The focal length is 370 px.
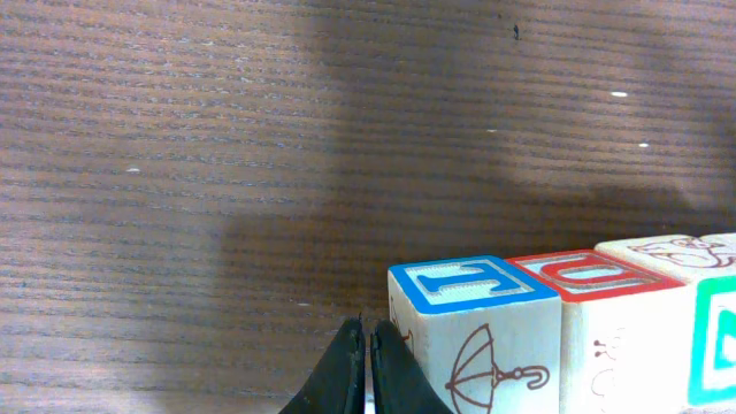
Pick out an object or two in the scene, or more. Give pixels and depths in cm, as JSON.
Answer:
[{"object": "cream-topped block", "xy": [666, 253], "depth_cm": 9.3}]

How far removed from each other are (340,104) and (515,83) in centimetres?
5.3

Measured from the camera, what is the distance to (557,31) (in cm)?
11.5

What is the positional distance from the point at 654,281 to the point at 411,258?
0.058 m

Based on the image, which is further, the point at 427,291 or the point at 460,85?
the point at 460,85

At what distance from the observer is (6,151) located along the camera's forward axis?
97mm

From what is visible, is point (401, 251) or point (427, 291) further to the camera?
point (401, 251)

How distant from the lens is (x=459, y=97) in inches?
4.36

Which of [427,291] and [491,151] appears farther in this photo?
[491,151]

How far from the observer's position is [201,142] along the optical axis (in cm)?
10.3

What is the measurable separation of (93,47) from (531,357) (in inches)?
5.25

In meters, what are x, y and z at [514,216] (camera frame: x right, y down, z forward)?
(0.043, 0.003, 0.112)

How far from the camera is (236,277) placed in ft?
0.337

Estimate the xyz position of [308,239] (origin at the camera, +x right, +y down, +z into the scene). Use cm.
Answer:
(-1.8, 0.9, 10.5)

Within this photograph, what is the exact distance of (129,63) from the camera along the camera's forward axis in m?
0.101

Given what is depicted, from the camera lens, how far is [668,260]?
89mm

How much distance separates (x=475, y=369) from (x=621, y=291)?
3.5 cm

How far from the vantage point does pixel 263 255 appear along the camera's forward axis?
0.104 meters
